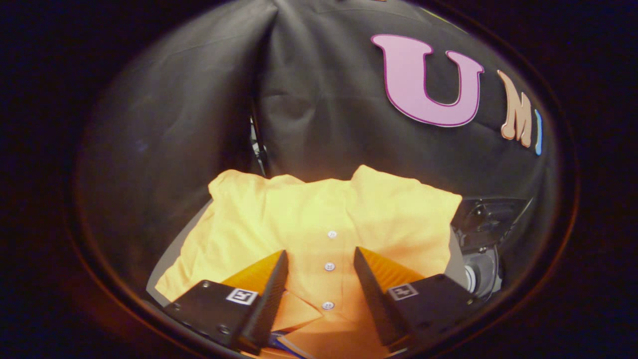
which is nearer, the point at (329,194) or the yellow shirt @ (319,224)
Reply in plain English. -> Looking at the point at (329,194) and the yellow shirt @ (319,224), the camera sits closer to the yellow shirt @ (319,224).
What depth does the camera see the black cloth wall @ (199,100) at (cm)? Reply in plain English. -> The camera is separated from the black cloth wall @ (199,100) by 20.5 centimeters.
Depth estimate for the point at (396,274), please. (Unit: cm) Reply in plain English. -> Seen from the camera, the point at (396,274) lies at a depth of 8.2 centimeters.
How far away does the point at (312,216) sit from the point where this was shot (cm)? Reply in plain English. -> From the viewpoint of this photo, the point at (312,216) is 16.3 centimeters away.
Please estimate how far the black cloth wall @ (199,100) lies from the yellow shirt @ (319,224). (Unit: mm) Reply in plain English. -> Straight-line distance, the black cloth wall @ (199,100) to the yellow shirt @ (319,224): 336 millimeters.
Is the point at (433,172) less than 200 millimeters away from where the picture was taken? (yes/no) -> No
